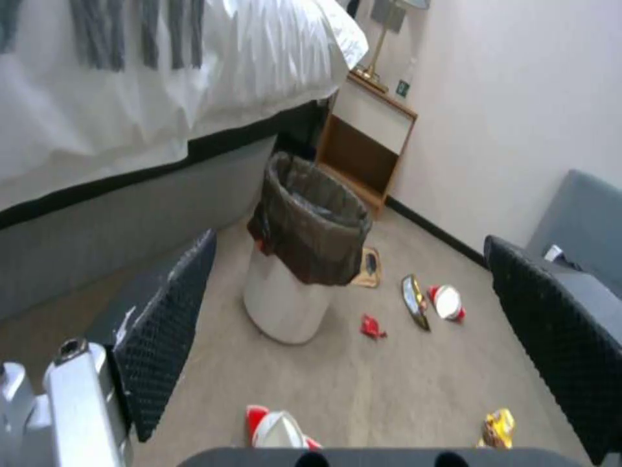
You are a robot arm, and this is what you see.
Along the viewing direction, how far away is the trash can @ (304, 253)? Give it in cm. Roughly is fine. 62cm
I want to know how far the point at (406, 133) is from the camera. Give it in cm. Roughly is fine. 146cm
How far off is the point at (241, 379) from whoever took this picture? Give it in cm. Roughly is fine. 60cm
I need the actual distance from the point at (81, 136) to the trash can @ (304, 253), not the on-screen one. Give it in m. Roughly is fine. 0.37m
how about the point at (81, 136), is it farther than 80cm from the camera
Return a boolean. False
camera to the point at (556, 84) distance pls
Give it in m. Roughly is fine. 1.52m
